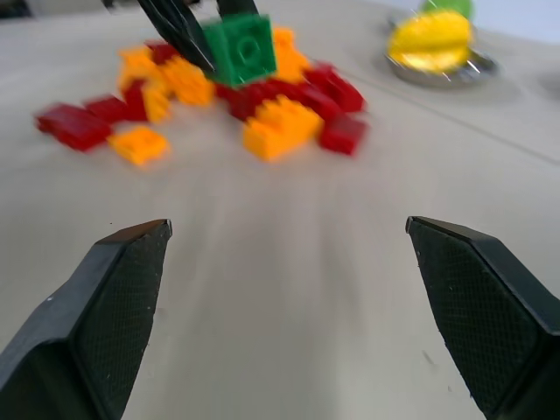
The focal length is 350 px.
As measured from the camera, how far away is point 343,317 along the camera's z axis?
0.555 feet

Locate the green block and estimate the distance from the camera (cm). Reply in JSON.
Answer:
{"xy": [243, 49], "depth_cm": 19.9}

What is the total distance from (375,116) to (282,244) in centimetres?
19.9

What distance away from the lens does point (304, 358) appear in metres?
0.153

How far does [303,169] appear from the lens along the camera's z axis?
0.874 ft

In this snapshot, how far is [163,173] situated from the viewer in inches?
10.05

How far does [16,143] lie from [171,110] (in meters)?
0.128

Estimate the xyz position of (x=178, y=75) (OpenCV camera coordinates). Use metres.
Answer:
(-0.091, -0.126, 0.329)

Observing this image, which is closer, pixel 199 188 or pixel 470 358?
pixel 470 358

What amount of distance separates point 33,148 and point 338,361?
277 millimetres

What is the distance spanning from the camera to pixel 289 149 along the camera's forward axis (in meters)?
0.282

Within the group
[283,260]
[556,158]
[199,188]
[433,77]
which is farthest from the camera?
[433,77]

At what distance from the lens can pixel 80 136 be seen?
26.3cm

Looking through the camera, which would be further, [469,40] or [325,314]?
[469,40]

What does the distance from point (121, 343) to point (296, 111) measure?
244 mm

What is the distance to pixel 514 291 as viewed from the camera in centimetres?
6.2

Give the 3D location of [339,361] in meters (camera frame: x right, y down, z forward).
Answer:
(0.028, 0.068, 0.152)

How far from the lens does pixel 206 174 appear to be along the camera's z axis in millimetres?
256
